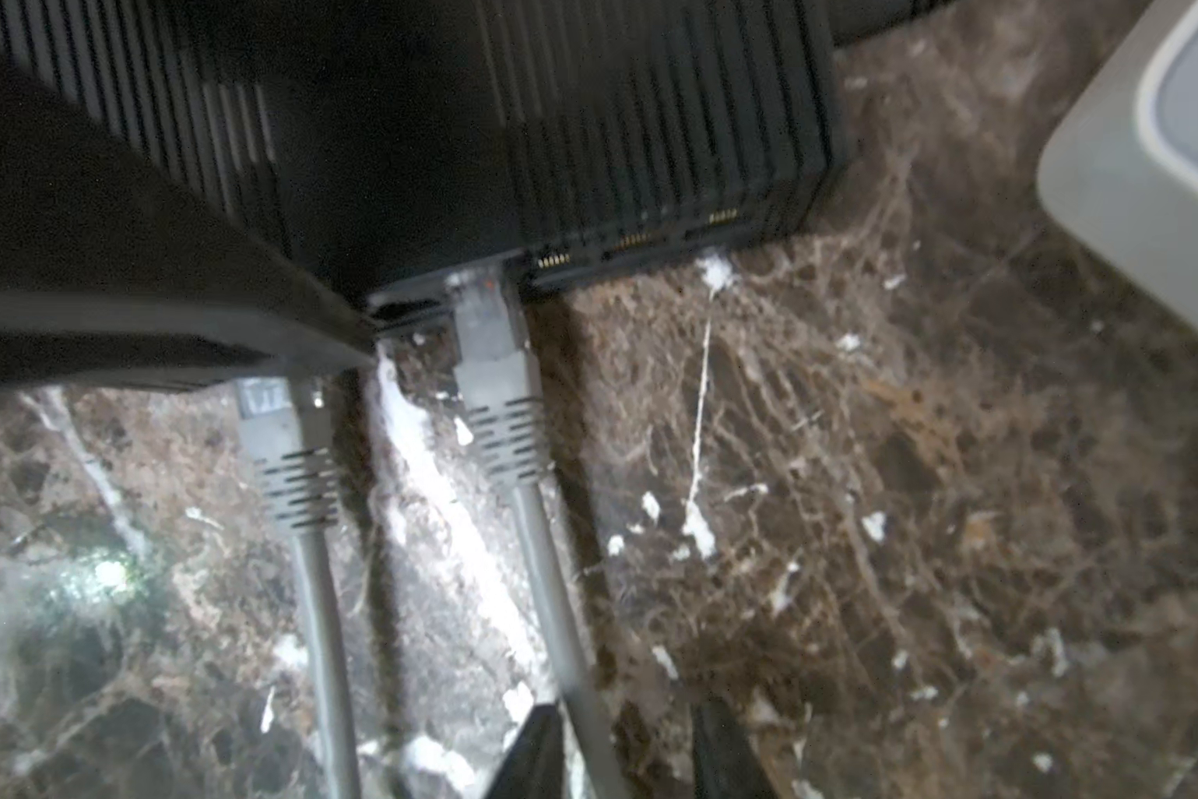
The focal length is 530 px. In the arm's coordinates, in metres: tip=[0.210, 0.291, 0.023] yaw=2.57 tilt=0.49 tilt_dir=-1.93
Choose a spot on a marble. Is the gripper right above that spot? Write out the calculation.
Marble: at (1037, 673)
Spot straight below the gripper: (630, 695)
Gap right in the image: about 0.078 m
Gap up in the image: about 0.007 m
Image right, in the arm's axes = (cos(yaw), sin(yaw)) = (cos(2.57), sin(2.57)) = (-0.841, 0.541)
Image up, in the arm's axes = (-sin(yaw), cos(yaw)) = (-0.541, -0.841)
Move = gap right * image right + gap up * image up = 0.078 * (-0.841, 0.541) + 0.007 * (-0.541, -0.841) = (-0.069, 0.036) m
New position = tip + move = (0.210, 0.291) + (-0.069, 0.036) = (0.141, 0.327) m
Length of the move = sqrt((-0.069)^2 + 0.036^2) = 0.078 m
Lined up (within 0.02 m)? 0.078 >= 0.02, so no
